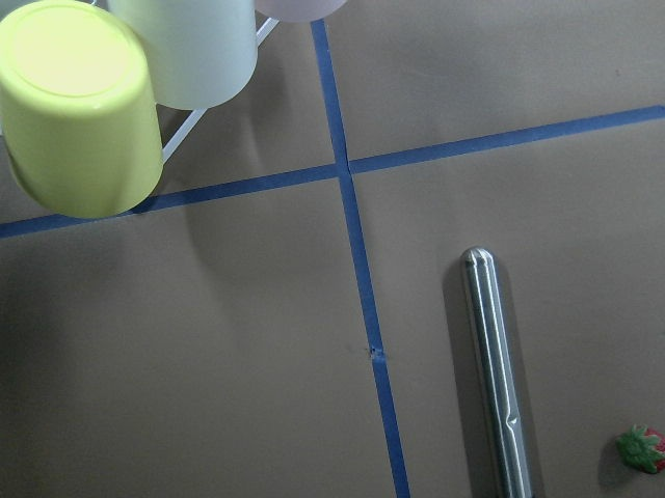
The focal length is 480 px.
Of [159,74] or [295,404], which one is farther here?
[295,404]

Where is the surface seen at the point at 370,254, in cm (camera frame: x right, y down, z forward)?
(2.6, 0.2, 34.2)

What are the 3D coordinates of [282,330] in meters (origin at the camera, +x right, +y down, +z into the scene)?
(-0.036, 0.056, 0.341)

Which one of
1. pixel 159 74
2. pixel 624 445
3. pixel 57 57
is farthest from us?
pixel 624 445

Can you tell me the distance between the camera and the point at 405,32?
340 millimetres

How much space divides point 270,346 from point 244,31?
0.204m

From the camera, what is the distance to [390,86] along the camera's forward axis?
341 millimetres

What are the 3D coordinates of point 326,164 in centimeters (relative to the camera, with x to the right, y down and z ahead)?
(-0.4, -6.2, 34.1)

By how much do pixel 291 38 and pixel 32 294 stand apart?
0.256 metres

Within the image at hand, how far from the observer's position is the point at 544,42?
13.44 inches

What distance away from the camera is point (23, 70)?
0.595 feet

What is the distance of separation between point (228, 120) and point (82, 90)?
157mm

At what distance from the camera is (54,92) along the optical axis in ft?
0.602

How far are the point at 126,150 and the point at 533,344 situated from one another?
290 mm

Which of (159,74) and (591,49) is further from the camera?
(591,49)

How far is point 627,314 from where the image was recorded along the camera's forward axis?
13.54 inches

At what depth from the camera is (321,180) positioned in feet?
1.118

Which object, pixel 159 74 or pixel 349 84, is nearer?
pixel 159 74

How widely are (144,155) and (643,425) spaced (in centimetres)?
37.2

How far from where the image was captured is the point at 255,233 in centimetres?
34.0

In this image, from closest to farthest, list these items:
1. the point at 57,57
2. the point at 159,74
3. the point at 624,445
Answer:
the point at 57,57 < the point at 159,74 < the point at 624,445

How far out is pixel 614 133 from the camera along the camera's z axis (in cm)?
34.3

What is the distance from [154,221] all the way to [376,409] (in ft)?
0.674
